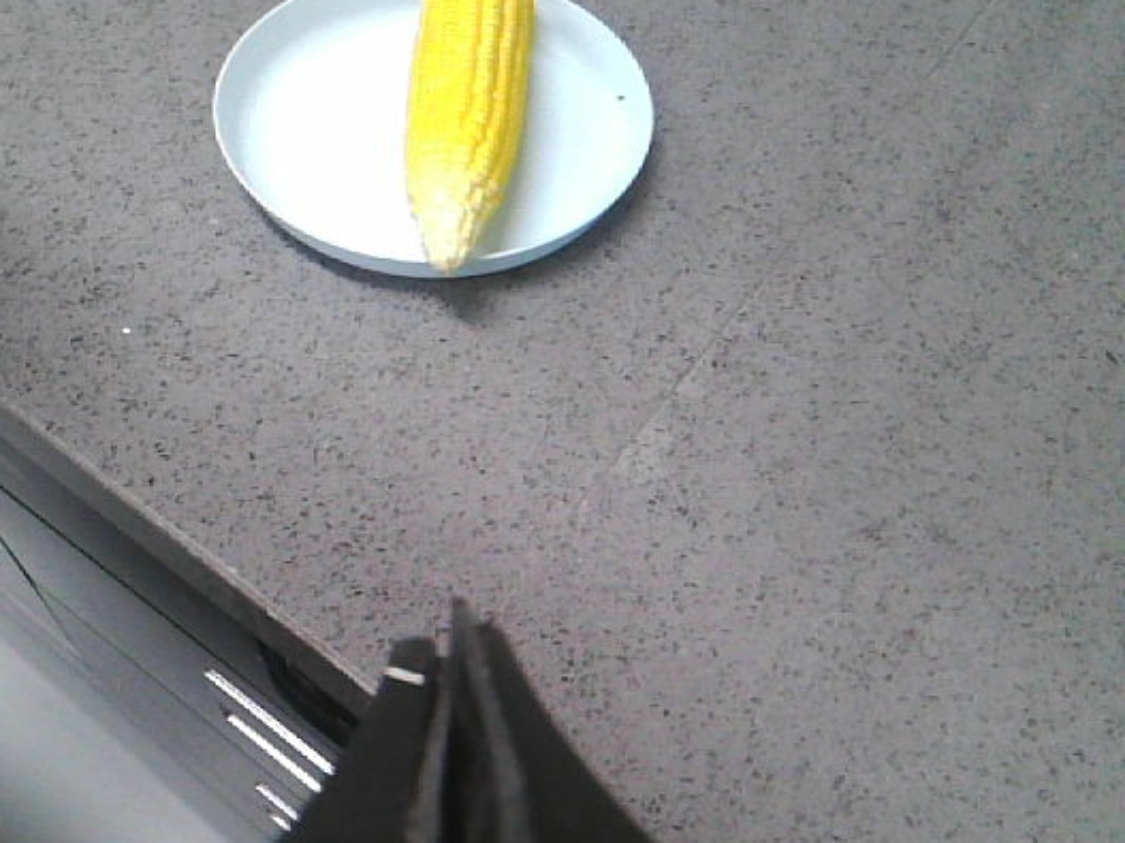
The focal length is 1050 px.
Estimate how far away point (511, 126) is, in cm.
40.6
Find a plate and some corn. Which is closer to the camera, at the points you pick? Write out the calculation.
Plate: pixel (310, 90), depth ~ 46.8 cm
Corn: pixel (472, 48), depth ~ 41.4 cm
Comparison: 41.4 < 46.8
Closer to the camera: corn
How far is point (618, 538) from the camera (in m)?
0.35
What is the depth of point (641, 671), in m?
0.33
